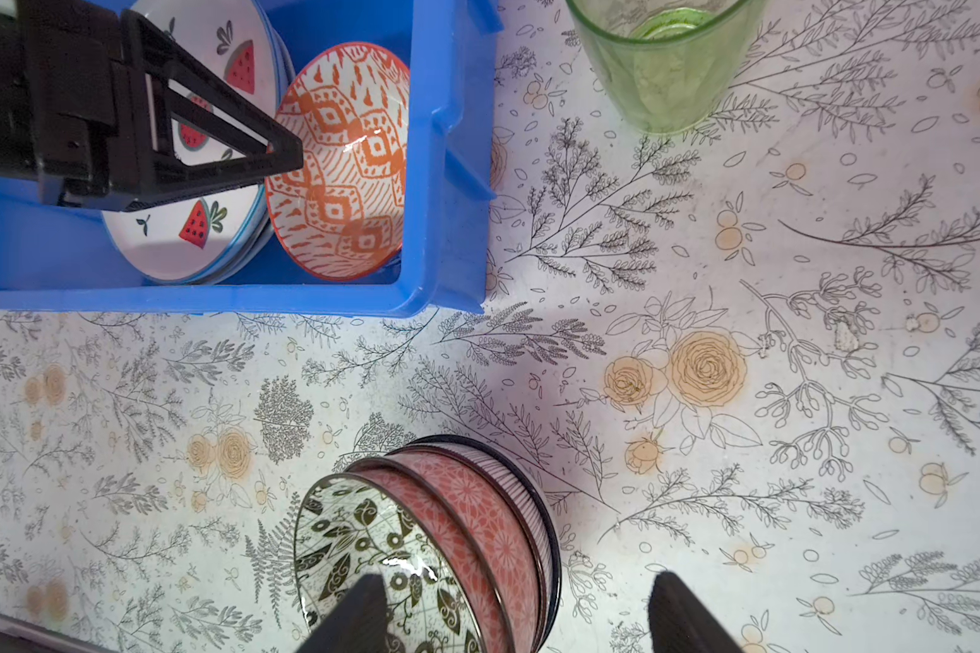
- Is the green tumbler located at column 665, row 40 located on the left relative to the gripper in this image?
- No.
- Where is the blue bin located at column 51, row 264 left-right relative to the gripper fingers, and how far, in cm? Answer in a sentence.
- The side offset from the fingertips to the blue bin located at column 51, row 264 works out to 35.1 cm left.
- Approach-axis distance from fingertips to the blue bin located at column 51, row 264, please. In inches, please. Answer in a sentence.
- Along the tool axis, the blue bin located at column 51, row 264 sits beyond the tool tip by 10.3 in.
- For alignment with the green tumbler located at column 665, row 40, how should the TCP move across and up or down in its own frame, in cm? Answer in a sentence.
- The sideways and vertical offset from the gripper's axis to the green tumbler located at column 665, row 40 is 5.5 cm right and 11.4 cm up.
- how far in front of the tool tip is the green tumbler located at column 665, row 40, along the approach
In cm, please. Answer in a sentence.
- Measured along the approach axis, the fingertips are short of the green tumbler located at column 665, row 40 by 12.1 cm.
